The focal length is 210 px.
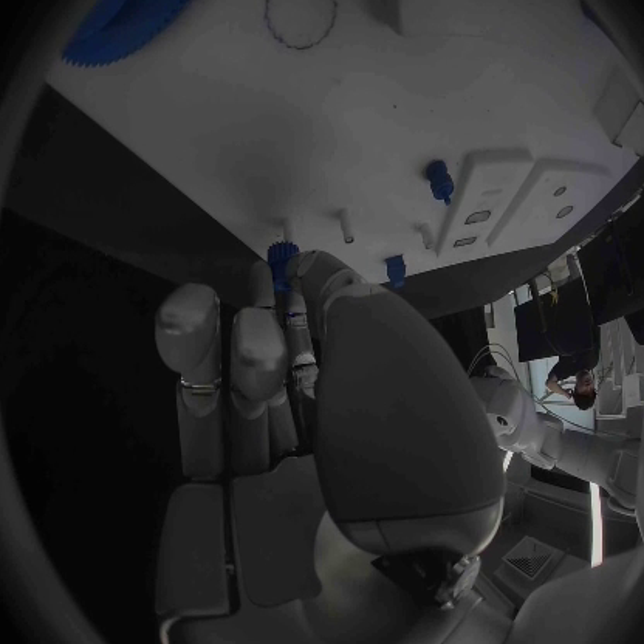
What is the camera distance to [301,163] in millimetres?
99

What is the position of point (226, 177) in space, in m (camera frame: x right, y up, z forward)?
(-0.052, 0.063, 0.097)

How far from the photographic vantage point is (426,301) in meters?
0.403

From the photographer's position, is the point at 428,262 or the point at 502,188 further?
the point at 428,262

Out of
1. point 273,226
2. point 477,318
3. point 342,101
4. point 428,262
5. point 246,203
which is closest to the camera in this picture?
point 342,101

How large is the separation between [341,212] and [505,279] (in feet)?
1.410

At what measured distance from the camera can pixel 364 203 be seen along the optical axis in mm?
134

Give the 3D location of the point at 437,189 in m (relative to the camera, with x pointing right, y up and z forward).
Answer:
(0.068, 0.065, 0.104)

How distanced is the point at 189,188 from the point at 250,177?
3.6cm

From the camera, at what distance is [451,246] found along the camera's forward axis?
0.597ft

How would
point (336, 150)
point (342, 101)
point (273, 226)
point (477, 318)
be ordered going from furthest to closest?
point (477, 318) > point (273, 226) > point (336, 150) > point (342, 101)

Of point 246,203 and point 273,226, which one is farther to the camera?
point 273,226

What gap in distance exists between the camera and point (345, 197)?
0.416ft

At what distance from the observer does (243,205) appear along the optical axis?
118 millimetres

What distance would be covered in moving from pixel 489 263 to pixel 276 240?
31.2 cm

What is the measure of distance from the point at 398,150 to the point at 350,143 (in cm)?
2.8

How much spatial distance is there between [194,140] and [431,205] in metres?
0.158

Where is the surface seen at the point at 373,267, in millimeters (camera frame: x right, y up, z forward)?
(58, 50, 227)

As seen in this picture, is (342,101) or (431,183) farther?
(431,183)

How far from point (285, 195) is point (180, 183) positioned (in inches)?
2.46

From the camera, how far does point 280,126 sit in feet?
0.258

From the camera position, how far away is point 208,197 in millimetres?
105

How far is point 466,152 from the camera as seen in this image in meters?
0.092
